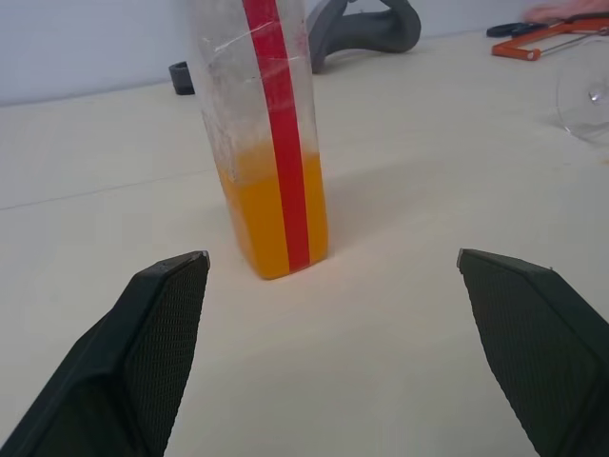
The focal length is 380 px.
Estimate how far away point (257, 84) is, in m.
0.15
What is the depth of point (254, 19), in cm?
13.9
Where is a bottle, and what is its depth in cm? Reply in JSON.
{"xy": [248, 62], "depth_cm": 14.6}
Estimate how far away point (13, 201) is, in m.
0.32
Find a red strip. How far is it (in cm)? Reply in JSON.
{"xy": [292, 194], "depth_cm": 17.7}
